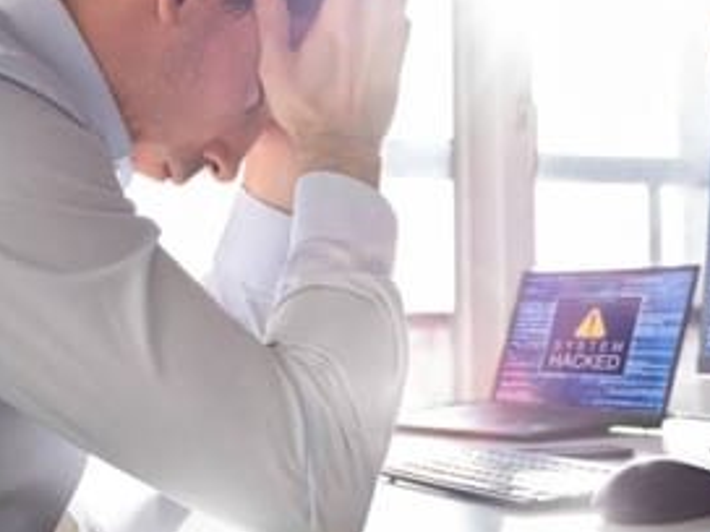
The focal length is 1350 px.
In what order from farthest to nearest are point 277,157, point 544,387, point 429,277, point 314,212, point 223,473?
point 429,277 > point 544,387 > point 277,157 > point 314,212 > point 223,473

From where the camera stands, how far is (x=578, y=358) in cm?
191

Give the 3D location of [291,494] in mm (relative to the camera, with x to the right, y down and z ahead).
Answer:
(-40, 147, 883)

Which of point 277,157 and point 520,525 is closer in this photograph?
point 520,525

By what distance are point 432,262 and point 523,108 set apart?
350mm

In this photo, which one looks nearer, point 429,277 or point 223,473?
point 223,473

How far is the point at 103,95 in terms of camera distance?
1160 mm

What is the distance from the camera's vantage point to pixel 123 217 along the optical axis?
0.91m

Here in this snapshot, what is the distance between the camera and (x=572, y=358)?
6.30 ft

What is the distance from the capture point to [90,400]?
851 mm

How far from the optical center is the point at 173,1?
3.70 ft

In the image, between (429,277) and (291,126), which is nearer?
(291,126)

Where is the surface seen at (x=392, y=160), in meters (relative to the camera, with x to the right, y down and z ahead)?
(0.07, -0.20, 2.61)

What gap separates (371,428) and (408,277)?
1694 mm

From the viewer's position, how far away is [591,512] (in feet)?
3.40

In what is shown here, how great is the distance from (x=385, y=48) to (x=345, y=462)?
1.38ft

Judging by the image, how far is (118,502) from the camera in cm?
126

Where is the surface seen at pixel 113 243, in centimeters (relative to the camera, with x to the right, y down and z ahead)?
(-15, -1, 89)

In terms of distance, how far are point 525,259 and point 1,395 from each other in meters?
1.81

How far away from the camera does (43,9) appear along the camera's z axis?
1132 millimetres

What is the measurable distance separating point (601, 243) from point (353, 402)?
6.12ft

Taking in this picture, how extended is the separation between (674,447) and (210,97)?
726 mm

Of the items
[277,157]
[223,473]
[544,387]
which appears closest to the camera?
[223,473]
